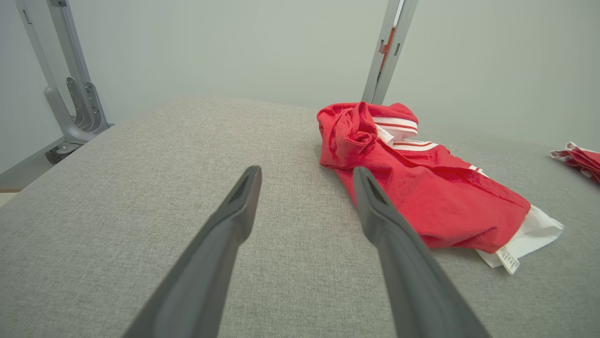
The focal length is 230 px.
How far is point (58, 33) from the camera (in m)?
0.681
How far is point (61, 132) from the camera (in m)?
0.747
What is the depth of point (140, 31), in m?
0.700
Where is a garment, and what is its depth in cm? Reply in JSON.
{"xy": [422, 188], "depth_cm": 22.4}
